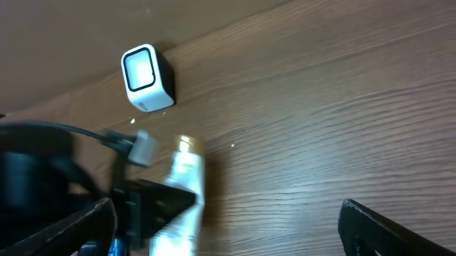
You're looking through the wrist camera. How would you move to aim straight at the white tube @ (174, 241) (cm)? left: 8.2 cm and down: 24.5 cm
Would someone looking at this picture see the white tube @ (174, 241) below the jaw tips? yes
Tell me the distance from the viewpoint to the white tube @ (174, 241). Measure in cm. around 36.4 cm
